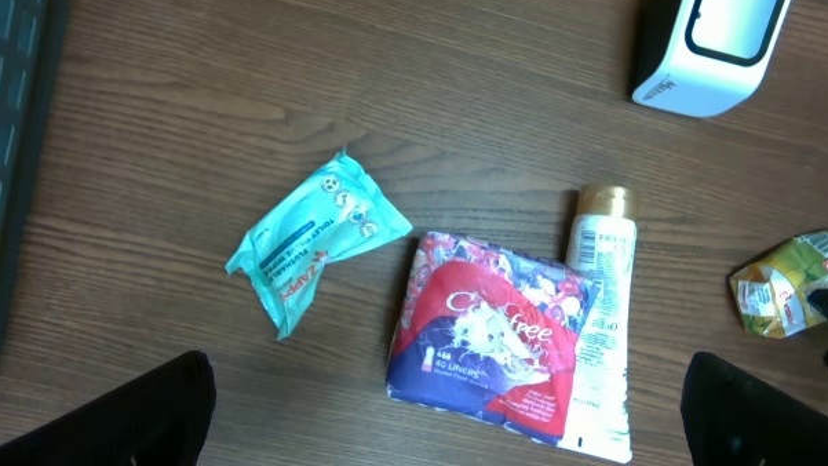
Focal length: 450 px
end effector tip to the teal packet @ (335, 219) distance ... 0.248 m.
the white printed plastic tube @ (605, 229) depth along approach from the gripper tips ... 0.232 m.
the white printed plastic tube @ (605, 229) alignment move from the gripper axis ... Right 0.127 m; down 0.083 m.
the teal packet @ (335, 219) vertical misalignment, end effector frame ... Down 0.072 m.
